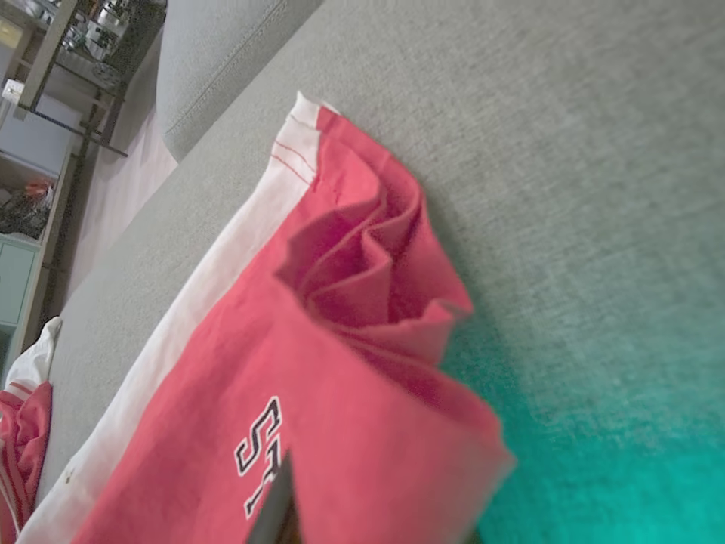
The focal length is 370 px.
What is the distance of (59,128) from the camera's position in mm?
2205

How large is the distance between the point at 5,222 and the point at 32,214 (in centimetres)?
15.9

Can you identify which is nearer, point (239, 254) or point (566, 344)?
point (566, 344)

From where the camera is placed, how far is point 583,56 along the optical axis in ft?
0.287

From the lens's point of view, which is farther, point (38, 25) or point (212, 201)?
point (38, 25)

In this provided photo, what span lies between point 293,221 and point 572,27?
9.0cm

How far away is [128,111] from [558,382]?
2653 millimetres

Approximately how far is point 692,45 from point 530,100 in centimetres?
3.1

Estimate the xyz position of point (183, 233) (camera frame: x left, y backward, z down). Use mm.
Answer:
(100, -210, -21)

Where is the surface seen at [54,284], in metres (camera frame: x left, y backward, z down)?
(1.830, -2.166, 0.072)

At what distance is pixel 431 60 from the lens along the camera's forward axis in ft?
0.395

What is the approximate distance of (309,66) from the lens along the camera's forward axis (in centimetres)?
17.5

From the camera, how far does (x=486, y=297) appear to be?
0.277 feet

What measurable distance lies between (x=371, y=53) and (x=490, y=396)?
0.129 metres

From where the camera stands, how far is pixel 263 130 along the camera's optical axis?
186 mm

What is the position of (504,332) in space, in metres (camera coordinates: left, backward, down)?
(-0.030, -0.079, 0.013)

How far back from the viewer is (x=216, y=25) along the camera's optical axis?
15.86 inches

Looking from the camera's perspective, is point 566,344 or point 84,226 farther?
point 84,226

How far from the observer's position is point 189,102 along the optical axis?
17.26 inches

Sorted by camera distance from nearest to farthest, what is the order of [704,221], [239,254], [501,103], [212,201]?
[704,221]
[501,103]
[239,254]
[212,201]

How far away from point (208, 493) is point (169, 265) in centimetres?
14.5

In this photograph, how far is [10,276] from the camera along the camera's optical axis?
175.2 centimetres

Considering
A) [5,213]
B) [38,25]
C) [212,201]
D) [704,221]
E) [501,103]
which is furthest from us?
[38,25]
